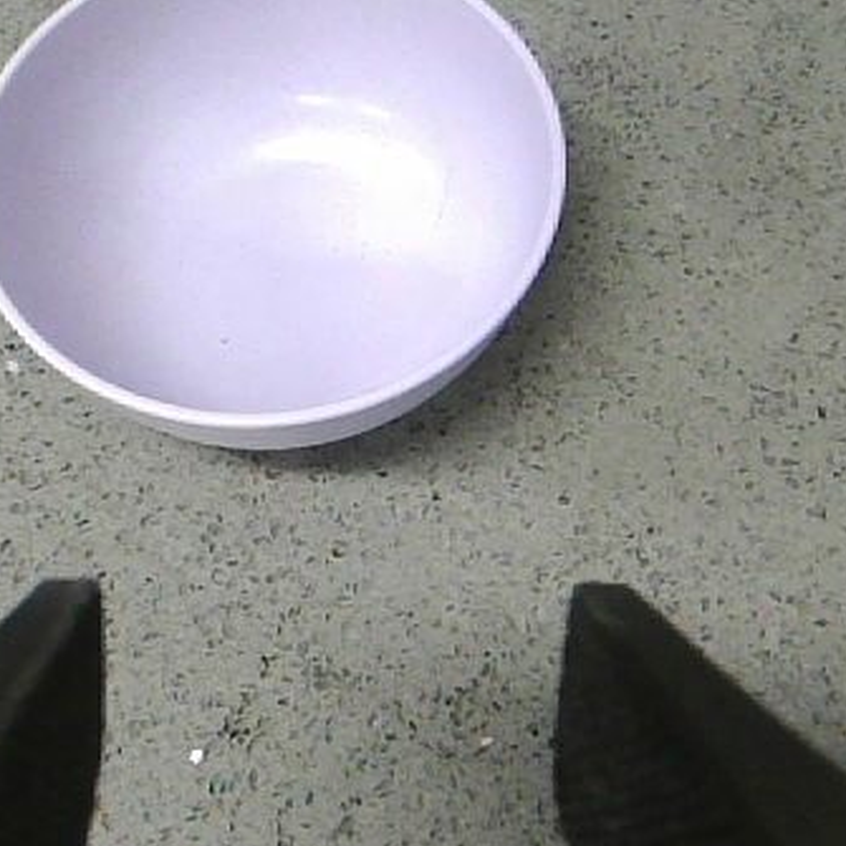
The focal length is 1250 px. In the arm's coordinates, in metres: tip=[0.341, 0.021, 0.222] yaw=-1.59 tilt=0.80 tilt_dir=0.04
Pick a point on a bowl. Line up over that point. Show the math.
Bowl: pixel (266, 167)
Where the gripper would land: (367, 823)
Gap right in the image ≈ -0.026 m
Gap up in the image ≈ 0.165 m
Image right, in the arm's axes = (cos(yaw), sin(yaw)) = (cos(-1.59), sin(-1.59)) = (-0.019, -1.000)
Image up, in the arm's axes = (-sin(yaw), cos(yaw)) = (1.000, -0.019)
Move = gap right × image right + gap up × image up = -0.026 × (-0.019, -1.000) + 0.165 × (1.000, -0.019) = (0.165, 0.023) m
New position = tip + move = (0.341, 0.021) + (0.165, 0.023) = (0.506, 0.044) m
Length of the move = √(0.165² + 0.023²) = 0.167 m
Lined up before the move (within 0.02 m)? 0.167 ≥ 0.02, so no
